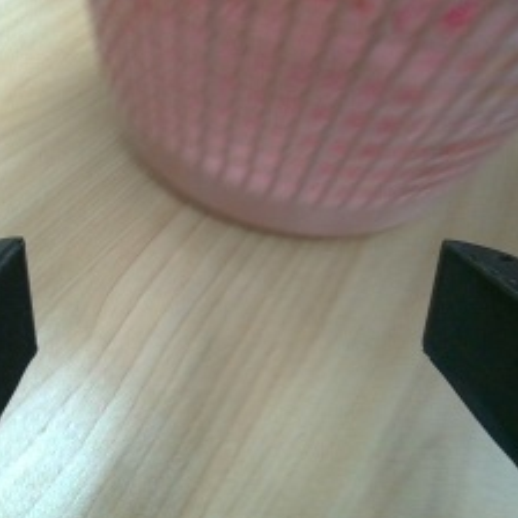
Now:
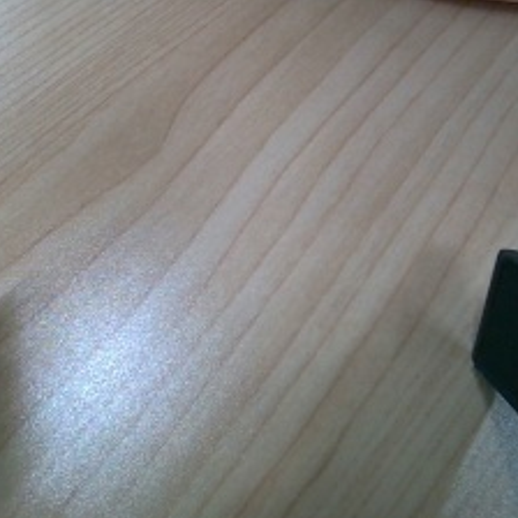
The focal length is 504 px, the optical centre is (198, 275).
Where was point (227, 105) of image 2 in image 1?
[127, 304]
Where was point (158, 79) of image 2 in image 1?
[82, 288]
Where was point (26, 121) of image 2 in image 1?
hidden
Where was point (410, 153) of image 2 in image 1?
[239, 329]
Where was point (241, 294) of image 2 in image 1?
[138, 432]
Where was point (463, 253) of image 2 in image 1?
[270, 393]
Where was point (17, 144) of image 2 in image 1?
out of view
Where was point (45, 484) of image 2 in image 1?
out of view
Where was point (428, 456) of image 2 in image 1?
out of view
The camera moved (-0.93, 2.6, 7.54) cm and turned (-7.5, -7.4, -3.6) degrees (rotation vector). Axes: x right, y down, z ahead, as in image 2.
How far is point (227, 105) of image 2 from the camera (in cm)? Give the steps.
Same point in image 1: (127, 304)
Lens distortion: small
Corrected for the turn = (127, 304) rotated by (7.5, 7.4, 3.6) degrees = (193, 235)
Parallax in y = 235 - 105 = 130 px
Pixels from centre = 235 - 275 = -40 px
Depth = (focal length · move down - pixels from centre · move ahead) / parallax = (504 · 2.6 - (-40) · 7.54) / 130 = (1310.4 - (-301.6)) / 130 = 1612 / 130 = 12.4 cm
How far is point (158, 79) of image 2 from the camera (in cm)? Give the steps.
Same point in image 1: (82, 288)
Lens distortion: small
Corrected for the turn = (82, 288) rotated by (7.5, 7.4, 3.6) degrees = (150, 217)
Parallax in y = 217 - 79 = 138 px
Pixels from centre = 217 - 275 = -58 px
Depth = (focal length · move down - pixels from centre · move ahead) / parallax = (504 · 2.6 - (-58) · 7.54) / 138 = (1310.4 - (-437.32)) / 138 = 1747.72 / 138 = 12.7 cm
